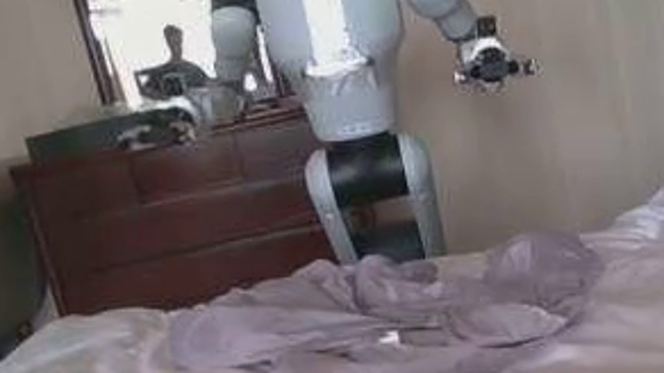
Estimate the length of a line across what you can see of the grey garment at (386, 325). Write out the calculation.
Physical size ≈ 56.9 cm
Opposite edges: (174, 353), (584, 300)
Apparent size = sqrt((584 - 174)^2 + (353 - 300)^2) = 413 px
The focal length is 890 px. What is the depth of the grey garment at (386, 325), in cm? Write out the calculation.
Distance = focal length * physical size / apparent size = 890 * 56.9 / 413 = 122.6 cm
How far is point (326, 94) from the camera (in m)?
1.842
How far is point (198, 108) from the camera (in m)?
1.797
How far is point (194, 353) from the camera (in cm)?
123.0
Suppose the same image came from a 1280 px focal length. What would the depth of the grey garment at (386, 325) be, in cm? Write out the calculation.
Distance = focal length * physical size / apparent size = 1280 * 56.9 / 413 = 176.3 cm
